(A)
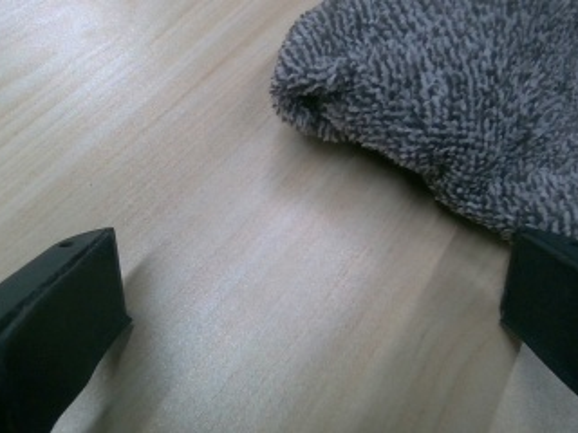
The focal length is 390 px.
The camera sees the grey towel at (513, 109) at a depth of 9.3 centimeters.
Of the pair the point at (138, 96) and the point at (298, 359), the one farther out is the point at (138, 96).
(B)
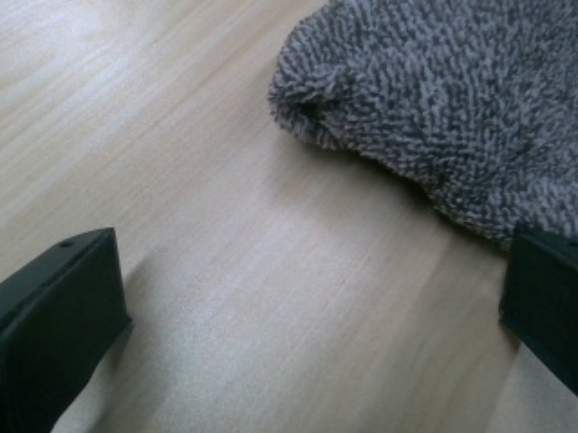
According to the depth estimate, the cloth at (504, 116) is 9.1 centimeters from the camera.
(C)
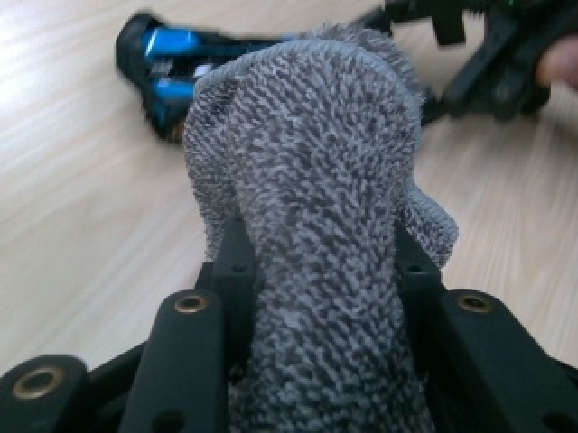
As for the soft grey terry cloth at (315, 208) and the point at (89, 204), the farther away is the point at (89, 204).
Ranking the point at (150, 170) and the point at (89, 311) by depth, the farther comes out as the point at (150, 170).
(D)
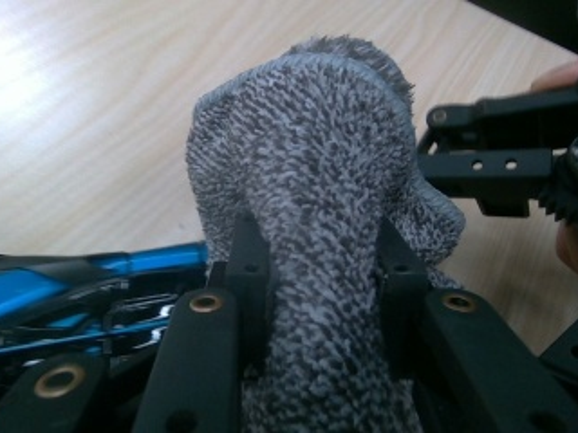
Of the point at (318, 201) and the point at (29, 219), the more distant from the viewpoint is the point at (29, 219).
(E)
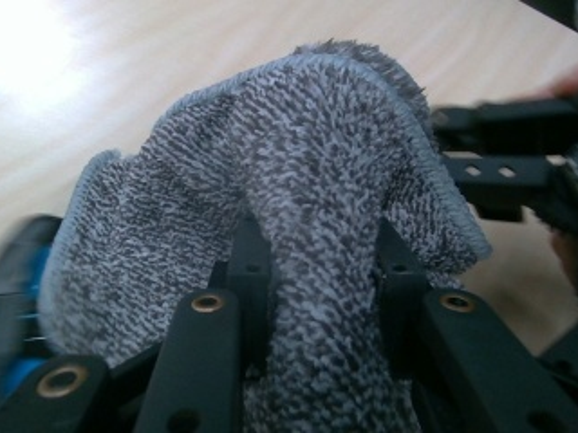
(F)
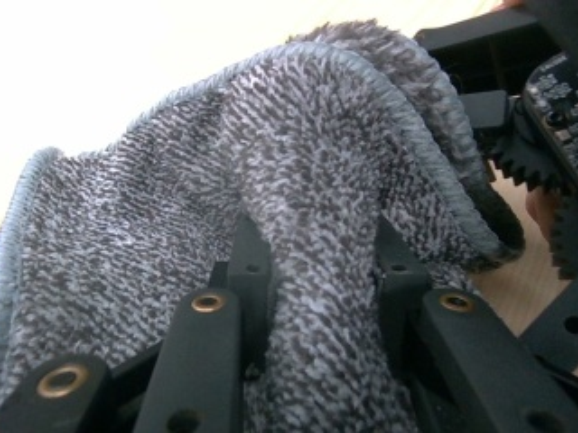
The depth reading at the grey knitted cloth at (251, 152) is 8.6 centimeters.
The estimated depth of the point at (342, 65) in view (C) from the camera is 8.7 centimeters.
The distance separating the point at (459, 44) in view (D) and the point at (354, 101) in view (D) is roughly 24.7 centimeters.
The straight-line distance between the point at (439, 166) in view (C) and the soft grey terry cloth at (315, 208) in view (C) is 17.9 centimeters.
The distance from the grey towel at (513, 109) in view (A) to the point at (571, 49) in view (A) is 3.2 centimeters.
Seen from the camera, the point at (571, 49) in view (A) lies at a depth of 10.6 centimeters.
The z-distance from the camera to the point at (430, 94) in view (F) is 8.2 centimeters.
